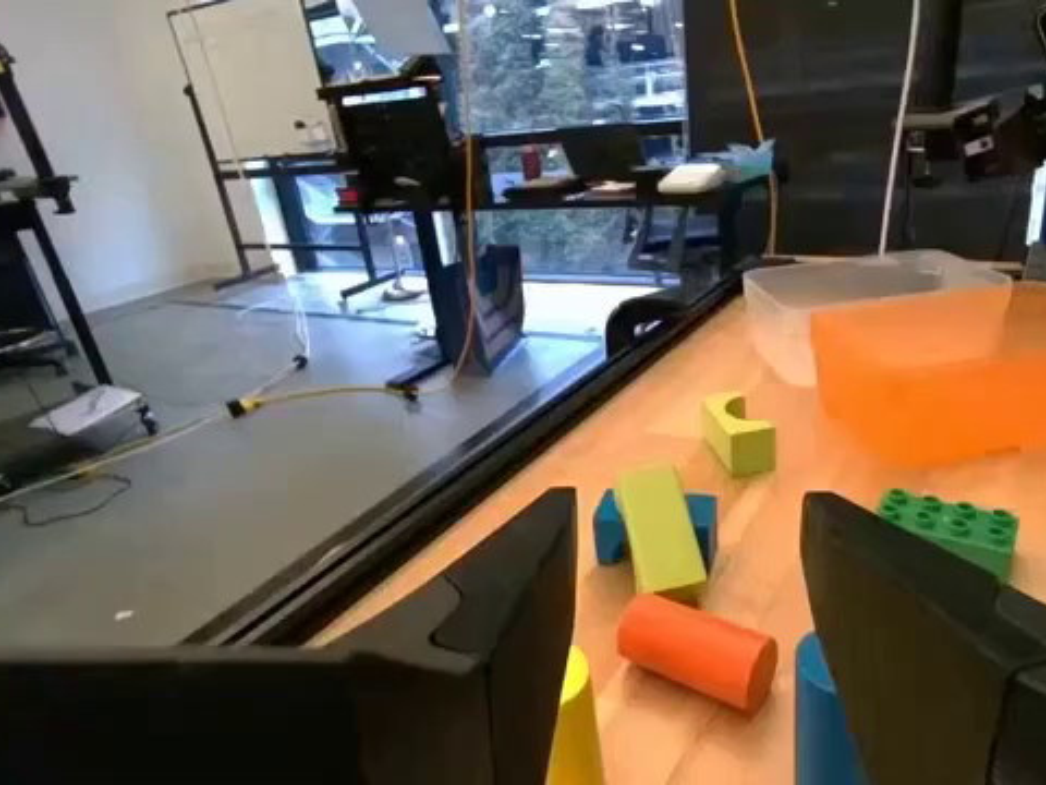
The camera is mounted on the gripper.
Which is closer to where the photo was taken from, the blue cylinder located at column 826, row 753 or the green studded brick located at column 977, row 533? the blue cylinder
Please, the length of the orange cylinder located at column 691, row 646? 6.3 centimetres
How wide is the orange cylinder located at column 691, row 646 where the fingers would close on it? 2.9 centimetres
